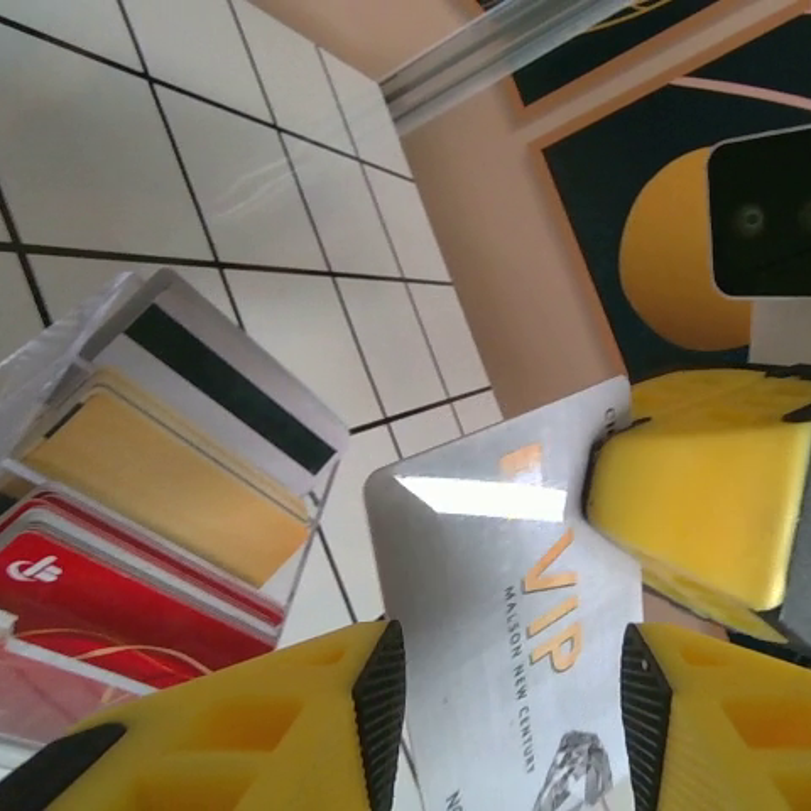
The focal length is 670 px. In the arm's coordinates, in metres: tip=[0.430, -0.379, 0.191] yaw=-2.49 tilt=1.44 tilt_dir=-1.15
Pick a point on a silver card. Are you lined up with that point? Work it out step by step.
Silver card: at (473, 575)
Going straight down, the gripper lands at: (450, 669)
Offset right in the image ≈ -0.006 m (as if seen from straight overhead; perspective puts the point's pixel right of the landing spot)
Offset up in the image ≈ 0.011 m
Image right, in the arm's axes = (cos(yaw), sin(yaw)) = (cos(-2.49), sin(-2.49)) = (-0.795, -0.606)
Image up, in the arm's axes = (-sin(yaw), cos(yaw)) = (0.606, -0.795)
Move = offset right × image right + offset up × image up = -0.006 × (-0.795, -0.606) + 0.011 × (0.606, -0.795) = (0.011, -0.005) m
Target = tip + move = (0.430, -0.379) + (0.011, -0.005) = (0.441, -0.384) m
Distance to move = √(0.011² + (-0.005)²) = 0.012 m
Lined up (within 0.02 m)? 0.012 < 0.02, so yes
